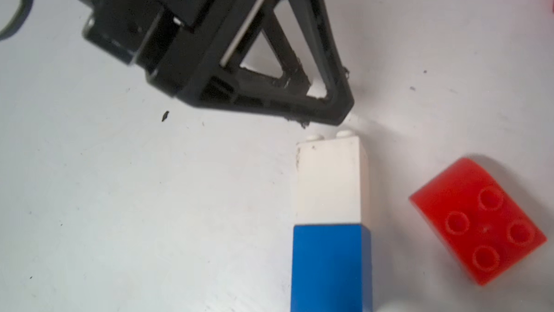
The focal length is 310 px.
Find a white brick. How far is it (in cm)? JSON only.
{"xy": [328, 181], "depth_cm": 14.7}
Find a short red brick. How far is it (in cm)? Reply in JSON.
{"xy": [480, 222], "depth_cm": 13.1}
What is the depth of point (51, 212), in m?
0.24
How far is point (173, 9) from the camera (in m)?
0.10
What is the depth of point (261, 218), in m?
0.18
